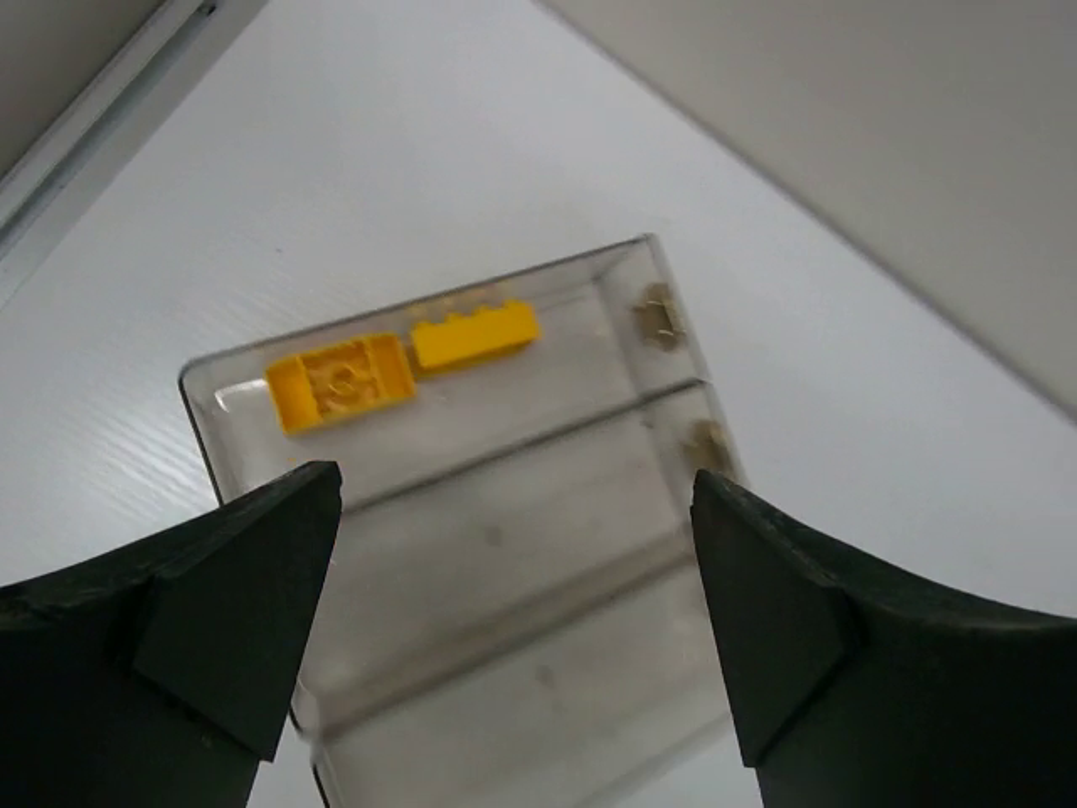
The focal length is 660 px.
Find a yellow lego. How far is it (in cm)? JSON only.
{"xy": [345, 379], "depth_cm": 29.1}
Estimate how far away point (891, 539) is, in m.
0.424
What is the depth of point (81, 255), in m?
0.300
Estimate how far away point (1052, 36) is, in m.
0.293
